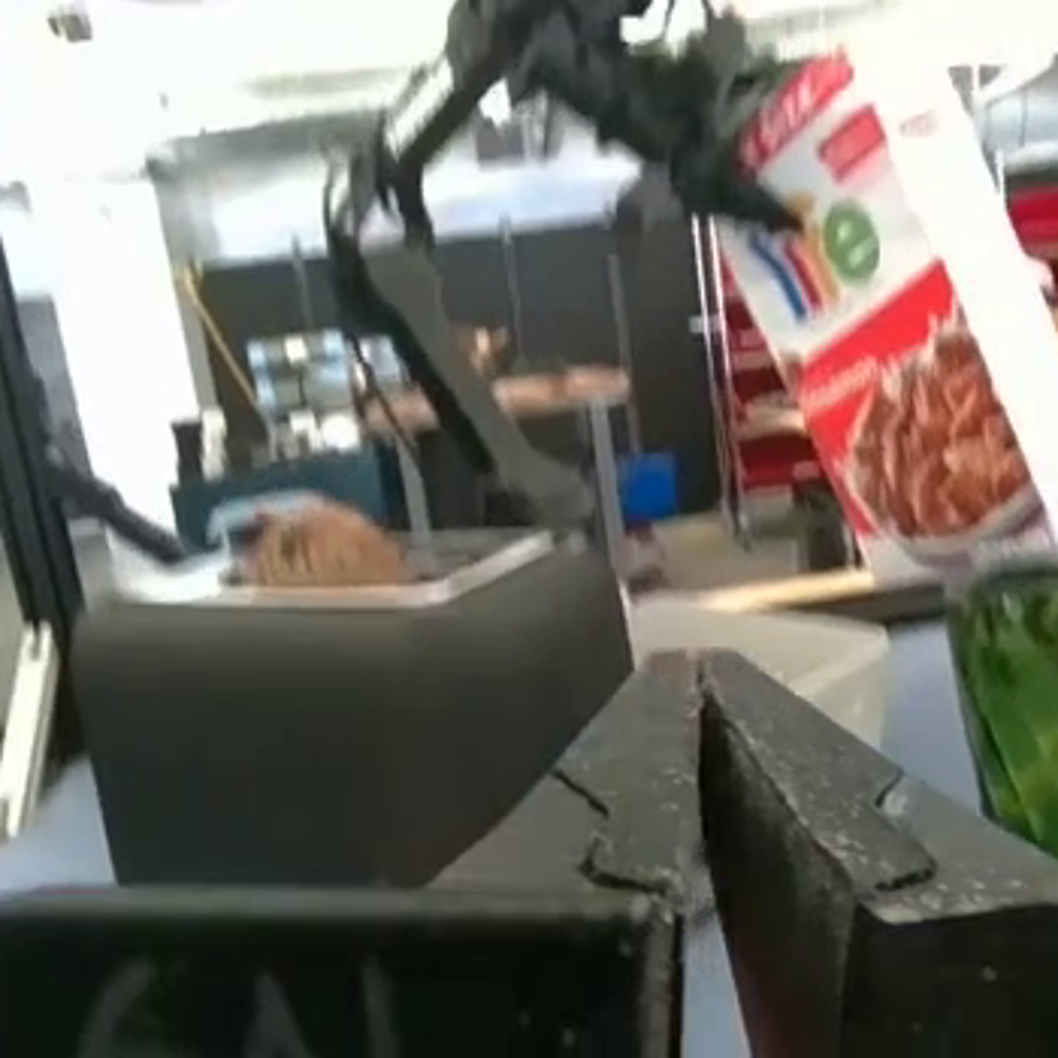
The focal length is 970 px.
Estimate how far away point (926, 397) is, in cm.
60.9
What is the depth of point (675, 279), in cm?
442.8
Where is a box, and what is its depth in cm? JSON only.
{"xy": [887, 291], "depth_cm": 60.3}
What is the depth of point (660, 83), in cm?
61.1
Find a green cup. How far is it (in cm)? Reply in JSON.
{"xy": [1056, 630], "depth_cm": 42.3}
